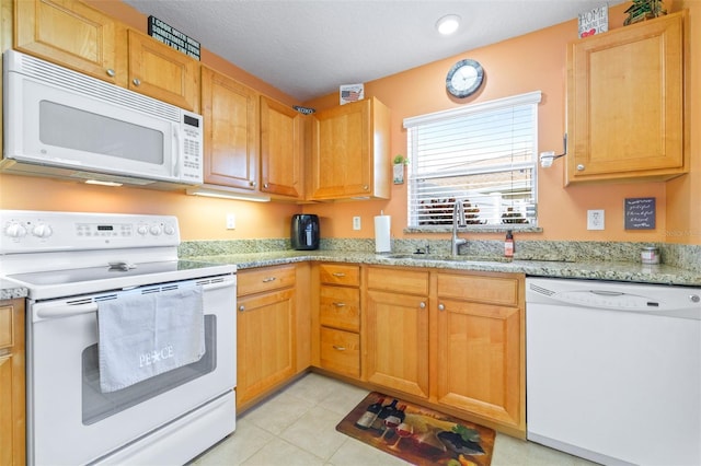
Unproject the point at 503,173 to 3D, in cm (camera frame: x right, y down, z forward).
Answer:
(108, -42, 215)

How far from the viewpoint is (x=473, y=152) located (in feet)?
7.39

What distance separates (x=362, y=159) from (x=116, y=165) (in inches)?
61.1

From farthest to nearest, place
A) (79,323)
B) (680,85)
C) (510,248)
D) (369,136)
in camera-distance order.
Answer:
(369,136) → (510,248) → (680,85) → (79,323)

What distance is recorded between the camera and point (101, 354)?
3.64 ft

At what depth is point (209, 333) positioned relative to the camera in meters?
1.57

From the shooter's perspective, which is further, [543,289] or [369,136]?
[369,136]

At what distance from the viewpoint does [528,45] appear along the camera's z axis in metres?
2.04

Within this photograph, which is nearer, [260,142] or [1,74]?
[1,74]

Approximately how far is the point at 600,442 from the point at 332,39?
107 inches

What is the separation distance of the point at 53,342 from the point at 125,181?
2.95ft

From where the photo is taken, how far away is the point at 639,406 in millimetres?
1312

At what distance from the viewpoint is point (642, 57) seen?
1.51 metres

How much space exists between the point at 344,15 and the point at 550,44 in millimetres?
1348

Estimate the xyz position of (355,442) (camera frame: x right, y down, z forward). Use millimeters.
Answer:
(26, 1104, 1593)

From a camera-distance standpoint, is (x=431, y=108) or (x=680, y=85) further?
(x=431, y=108)

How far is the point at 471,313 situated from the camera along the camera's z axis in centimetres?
168

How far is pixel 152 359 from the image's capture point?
1255mm

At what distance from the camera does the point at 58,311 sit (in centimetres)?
104

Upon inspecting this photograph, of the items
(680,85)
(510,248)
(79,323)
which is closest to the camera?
(79,323)

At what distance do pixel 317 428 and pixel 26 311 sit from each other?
1411 millimetres

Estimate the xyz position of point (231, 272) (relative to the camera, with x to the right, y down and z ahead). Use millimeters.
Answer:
(-647, 218, 1648)

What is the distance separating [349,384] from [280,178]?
1.64 m
